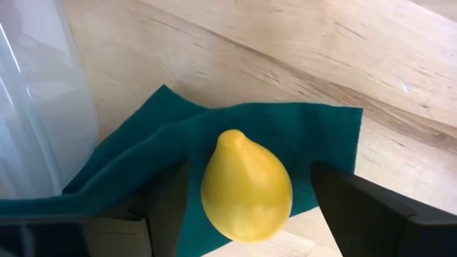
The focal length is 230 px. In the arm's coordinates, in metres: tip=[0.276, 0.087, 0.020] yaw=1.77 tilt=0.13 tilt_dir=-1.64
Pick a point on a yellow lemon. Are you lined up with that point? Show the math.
Yellow lemon: at (247, 186)
Going straight down, the gripper lands at: (250, 170)
Error right in the image: about -0.002 m
Error up in the image: about -0.004 m
Image right, in the arm's axes = (cos(yaw), sin(yaw)) = (cos(1.77), sin(1.77)) = (-0.198, 0.980)
Image up, in the arm's axes = (-sin(yaw), cos(yaw)) = (-0.980, -0.198)
Move = error right * image right + error up * image up = -0.002 * (-0.198, 0.980) + (-0.004) * (-0.980, -0.198) = (0.004, -0.001) m
New position = tip + move = (0.276, 0.087) + (0.004, -0.001) = (0.280, 0.086) m
Length of the move = sqrt(0.004^2 + (-0.001)^2) = 0.004 m
Lined up (within 0.02 m)? 0.004 < 0.02, so yes
